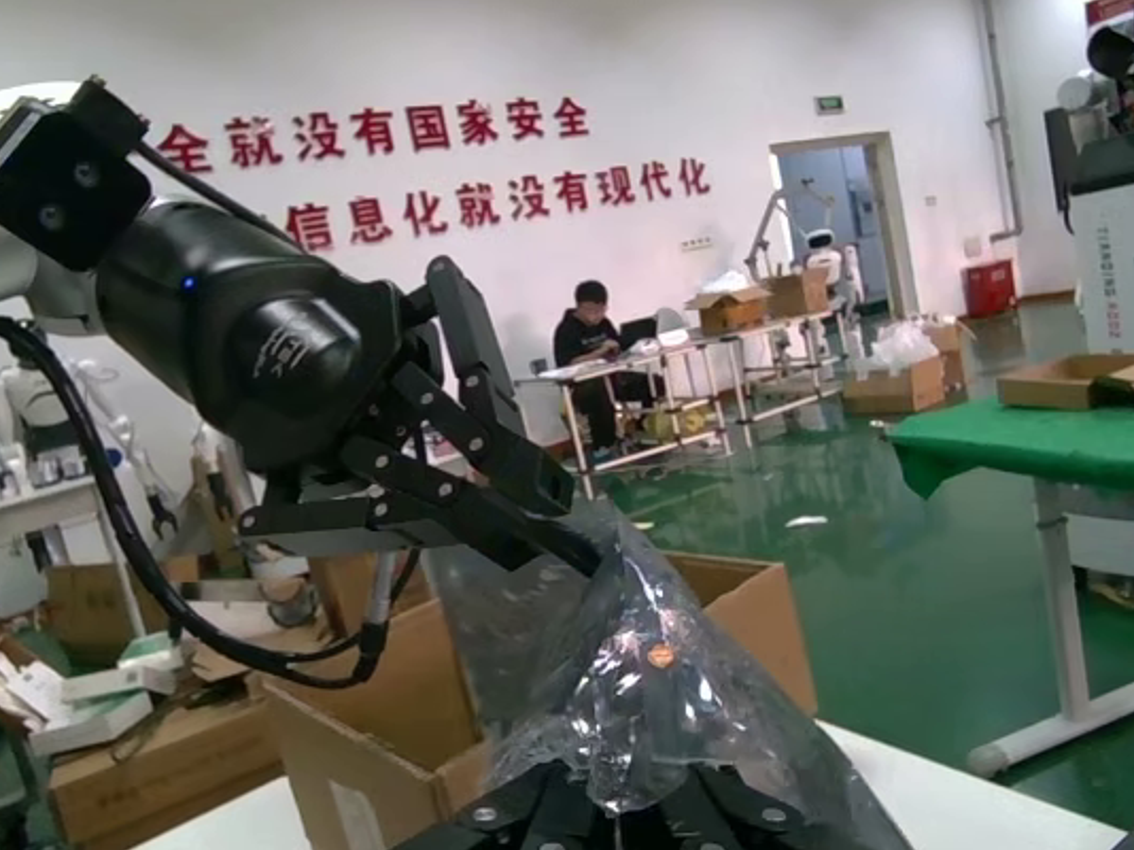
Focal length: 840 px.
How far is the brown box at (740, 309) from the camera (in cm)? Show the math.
Actual span ~ 39.5 cm
Edges: (699, 316), (766, 306)
Apparent span = sqrt((766 - 699)**2 + (316 - 306)**2) = 68 px
Depth = focal length * actual span / apparent span = 840 * 39.5 / 68 = 487.9 cm
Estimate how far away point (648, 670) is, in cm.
15.9
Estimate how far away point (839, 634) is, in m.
2.478
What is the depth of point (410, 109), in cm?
511.1
